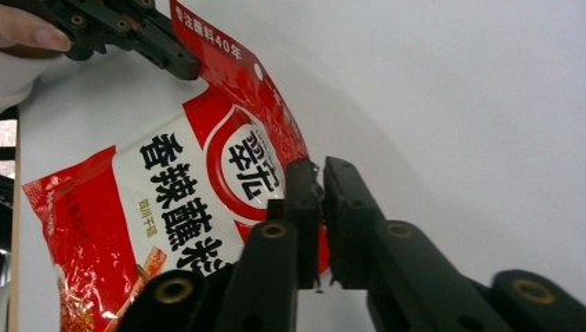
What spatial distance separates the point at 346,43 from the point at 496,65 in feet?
0.31

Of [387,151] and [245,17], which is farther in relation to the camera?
[245,17]

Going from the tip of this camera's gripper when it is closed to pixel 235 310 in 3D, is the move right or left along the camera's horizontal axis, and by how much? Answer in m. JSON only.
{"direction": "left", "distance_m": 0.018}

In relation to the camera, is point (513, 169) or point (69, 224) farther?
point (69, 224)

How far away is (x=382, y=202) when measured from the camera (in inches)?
6.32

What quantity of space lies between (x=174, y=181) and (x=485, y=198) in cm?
17.7

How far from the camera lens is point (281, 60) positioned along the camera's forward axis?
0.728ft

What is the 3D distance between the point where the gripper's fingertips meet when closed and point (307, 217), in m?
0.03

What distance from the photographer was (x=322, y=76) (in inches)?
8.10

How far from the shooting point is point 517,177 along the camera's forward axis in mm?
149

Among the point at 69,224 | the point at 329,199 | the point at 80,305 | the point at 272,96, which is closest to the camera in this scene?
the point at 329,199

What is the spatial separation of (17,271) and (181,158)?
14.1cm

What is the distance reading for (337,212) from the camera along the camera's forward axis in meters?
0.08

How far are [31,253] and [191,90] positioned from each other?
0.16 m

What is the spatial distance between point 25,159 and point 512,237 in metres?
0.35

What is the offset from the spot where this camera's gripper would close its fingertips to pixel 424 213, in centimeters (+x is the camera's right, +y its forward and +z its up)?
(5.9, 4.1, -1.8)

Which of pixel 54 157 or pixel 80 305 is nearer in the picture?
pixel 80 305

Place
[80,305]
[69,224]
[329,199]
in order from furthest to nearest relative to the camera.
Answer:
[69,224] → [80,305] → [329,199]

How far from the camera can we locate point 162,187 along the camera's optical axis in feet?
0.63

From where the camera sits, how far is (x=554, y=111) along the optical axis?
15.7 cm

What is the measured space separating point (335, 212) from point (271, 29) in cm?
19.8

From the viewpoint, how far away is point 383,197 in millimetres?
162

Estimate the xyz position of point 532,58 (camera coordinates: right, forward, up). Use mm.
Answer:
(138, 172, 62)

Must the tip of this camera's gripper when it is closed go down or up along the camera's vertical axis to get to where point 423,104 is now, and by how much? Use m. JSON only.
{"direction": "up", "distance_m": 0.043}

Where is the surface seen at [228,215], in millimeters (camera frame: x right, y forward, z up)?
(-37, 173, -28)

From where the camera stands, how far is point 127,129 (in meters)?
0.23

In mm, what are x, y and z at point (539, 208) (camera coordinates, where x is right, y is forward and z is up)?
(117, 141, -20)
